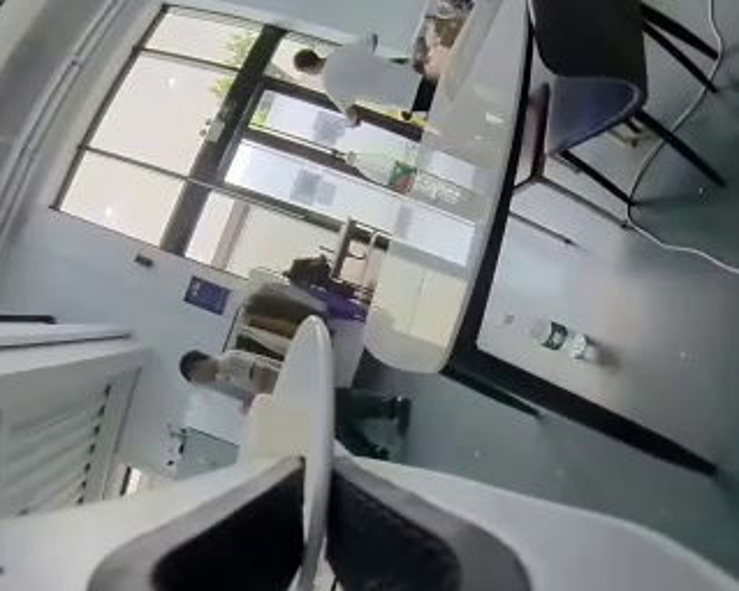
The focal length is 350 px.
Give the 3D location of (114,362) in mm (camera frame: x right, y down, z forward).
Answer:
(-2355, 649, 2721)

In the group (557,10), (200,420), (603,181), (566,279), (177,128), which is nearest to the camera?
(557,10)

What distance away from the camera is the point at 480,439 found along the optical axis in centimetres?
158.1

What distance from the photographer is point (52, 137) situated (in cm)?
318.3

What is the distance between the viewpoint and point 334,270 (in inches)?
148.64

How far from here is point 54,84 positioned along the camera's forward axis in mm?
2846

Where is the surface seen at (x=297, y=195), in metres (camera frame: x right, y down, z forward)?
(-0.874, -1.244, 4.189)

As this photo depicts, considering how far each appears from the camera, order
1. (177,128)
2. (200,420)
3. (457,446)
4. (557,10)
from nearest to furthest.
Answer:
1. (557,10)
2. (457,446)
3. (200,420)
4. (177,128)

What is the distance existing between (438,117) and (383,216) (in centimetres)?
330.9

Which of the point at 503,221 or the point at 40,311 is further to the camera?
the point at 40,311

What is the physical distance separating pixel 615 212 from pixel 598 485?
926 mm

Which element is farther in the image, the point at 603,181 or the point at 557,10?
the point at 603,181

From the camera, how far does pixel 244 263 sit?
4.01 m

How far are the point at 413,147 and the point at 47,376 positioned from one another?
4.62 meters

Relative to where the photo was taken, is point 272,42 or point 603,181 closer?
point 603,181

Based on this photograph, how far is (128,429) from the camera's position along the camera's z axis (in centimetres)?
334.9

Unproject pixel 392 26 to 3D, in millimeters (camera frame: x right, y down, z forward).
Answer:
(417, -3589, 4054)

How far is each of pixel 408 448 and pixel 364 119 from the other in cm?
395.9

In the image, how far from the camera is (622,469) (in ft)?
2.82

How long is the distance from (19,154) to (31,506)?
3990 mm

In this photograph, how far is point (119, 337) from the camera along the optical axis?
322.2cm

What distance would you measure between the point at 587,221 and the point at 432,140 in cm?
76.2

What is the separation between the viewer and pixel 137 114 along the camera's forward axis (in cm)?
381.9
